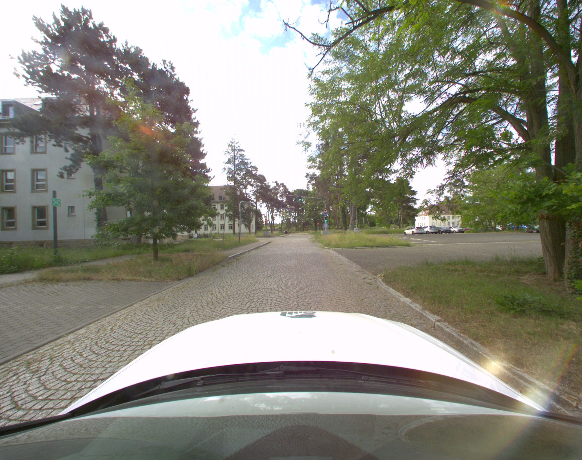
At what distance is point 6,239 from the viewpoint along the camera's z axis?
20411 millimetres

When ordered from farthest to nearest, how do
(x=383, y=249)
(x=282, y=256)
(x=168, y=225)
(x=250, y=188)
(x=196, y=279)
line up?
(x=250, y=188)
(x=383, y=249)
(x=282, y=256)
(x=168, y=225)
(x=196, y=279)

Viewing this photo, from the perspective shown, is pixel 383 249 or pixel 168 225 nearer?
pixel 168 225

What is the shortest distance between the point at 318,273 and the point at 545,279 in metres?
5.35

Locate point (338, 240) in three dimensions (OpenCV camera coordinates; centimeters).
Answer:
(370, 97, 1841)

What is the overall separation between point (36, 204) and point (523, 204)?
106 feet

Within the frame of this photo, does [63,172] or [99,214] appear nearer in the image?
[99,214]

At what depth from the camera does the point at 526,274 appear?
5180mm

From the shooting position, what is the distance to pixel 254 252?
1576 cm

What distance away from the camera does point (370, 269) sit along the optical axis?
826 cm

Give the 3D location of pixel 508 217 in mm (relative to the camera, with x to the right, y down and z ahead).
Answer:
(2880, -148, 2939)

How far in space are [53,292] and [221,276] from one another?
446 centimetres

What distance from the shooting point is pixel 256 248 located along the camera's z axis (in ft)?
65.0

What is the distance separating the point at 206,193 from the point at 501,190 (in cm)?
1186

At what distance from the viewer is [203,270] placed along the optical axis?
354 inches

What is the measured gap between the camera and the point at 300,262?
10.1 metres

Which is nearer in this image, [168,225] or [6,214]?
[168,225]

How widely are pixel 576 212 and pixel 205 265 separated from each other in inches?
375

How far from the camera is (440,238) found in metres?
23.0

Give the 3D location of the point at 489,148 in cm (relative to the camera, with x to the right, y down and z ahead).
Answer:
(282, -114, 316)

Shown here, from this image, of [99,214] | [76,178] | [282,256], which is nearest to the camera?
[282,256]

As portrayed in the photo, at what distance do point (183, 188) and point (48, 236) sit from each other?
2011cm

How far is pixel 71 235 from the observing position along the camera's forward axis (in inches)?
795
